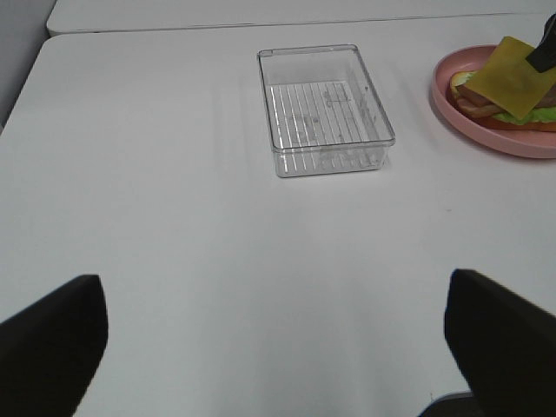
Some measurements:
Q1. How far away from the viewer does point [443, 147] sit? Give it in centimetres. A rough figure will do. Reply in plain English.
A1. In camera coordinates, point [443, 147] has a depth of 52 cm.

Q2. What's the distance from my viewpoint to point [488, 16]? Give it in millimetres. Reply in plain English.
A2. The distance from the camera to point [488, 16] is 720 mm.

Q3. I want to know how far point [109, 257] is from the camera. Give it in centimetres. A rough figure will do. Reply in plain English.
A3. Looking through the camera, point [109, 257] is about 41 cm away.

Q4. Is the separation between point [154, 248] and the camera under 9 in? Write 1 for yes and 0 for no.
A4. 0

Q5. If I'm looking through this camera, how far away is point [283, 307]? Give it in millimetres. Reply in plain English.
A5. Seen from the camera, point [283, 307] lies at a depth of 382 mm.

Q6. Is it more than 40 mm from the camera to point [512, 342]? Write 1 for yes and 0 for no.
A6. 1

